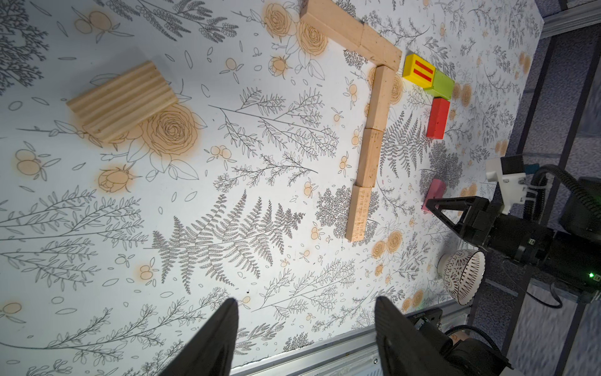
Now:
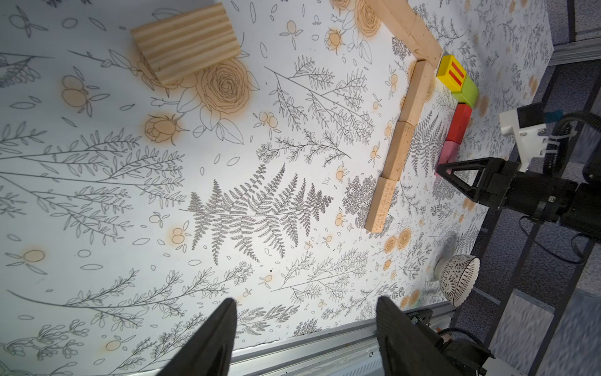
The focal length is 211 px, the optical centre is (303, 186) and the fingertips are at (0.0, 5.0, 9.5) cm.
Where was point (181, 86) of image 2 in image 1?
[127, 138]
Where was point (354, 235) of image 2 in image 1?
[335, 246]
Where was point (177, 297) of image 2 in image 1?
[154, 328]
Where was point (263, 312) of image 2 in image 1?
[246, 332]
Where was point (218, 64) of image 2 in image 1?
[160, 112]
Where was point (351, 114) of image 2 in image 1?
[310, 131]
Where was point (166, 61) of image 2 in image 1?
[104, 122]
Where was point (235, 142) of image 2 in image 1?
[190, 178]
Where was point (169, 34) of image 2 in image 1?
[104, 99]
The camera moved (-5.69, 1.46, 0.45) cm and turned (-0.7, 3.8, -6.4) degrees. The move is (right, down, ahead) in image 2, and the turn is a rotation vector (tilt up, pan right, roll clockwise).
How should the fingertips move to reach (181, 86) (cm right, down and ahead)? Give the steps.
Same point in image 1: (127, 138)
Lens distortion: small
With the camera's turn undone = (127, 138) rotated by (0.7, -3.8, 6.4) degrees = (108, 111)
Shift in x = 108 - 181 = -73 px
Pixels from centre = 108 - 303 = -195 px
Depth = (focal length * move right - pixels from centre * move ahead) / shift = (211 * (-5.69) - (-195) * 0.45) / (-73) = (-1200.59 - (-87.75)) / (-73) = -1112.84 / (-73) = 15.2 cm
Right of the camera: about -8.8 cm
Down from the camera: about -6.8 cm
From the fingertips = (right, down, depth) - fingertips = (-8.8, -6.8, 15.2) - (0.0, 5.0, 9.5) = (-8.8, -11.8, 5.7) cm
Between the fingers? no
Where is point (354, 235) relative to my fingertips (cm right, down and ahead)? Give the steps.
Same point in image 1: (335, 246)
Lens distortion: small
With the camera's turn undone = (335, 246) rotated by (0.7, -3.8, 6.4) degrees = (314, 245)
Shift in x = 314 - 354 = -40 px
Pixels from centre = 314 - 303 = 11 px
Depth = (focal length * move right - pixels from centre * move ahead) / shift = (211 * (-5.69) - 11 * 0.45) / (-40) = (-1200.59 - 4.95) / (-40) = -1205.54 / (-40) = 30.1 cm
Right of the camera: about 7.3 cm
Down from the camera: about 6.5 cm
From the fingertips = (right, down, depth) - fingertips = (7.3, 6.5, 30.1) - (0.0, 5.0, 9.5) = (7.3, 1.5, 20.6) cm
Between the fingers? no
